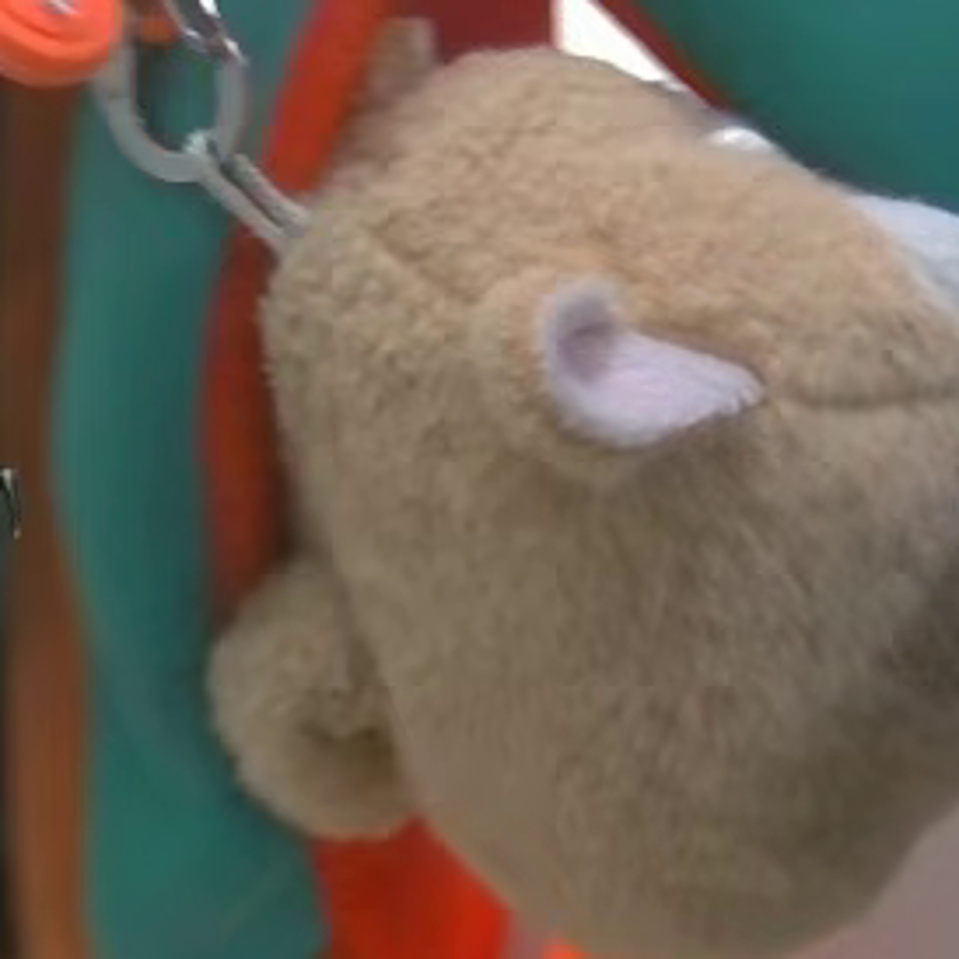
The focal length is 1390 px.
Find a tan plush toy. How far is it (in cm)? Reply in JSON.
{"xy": [656, 407], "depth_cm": 8.9}
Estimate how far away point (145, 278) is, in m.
0.11
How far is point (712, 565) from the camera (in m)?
0.09
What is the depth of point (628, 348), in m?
0.09
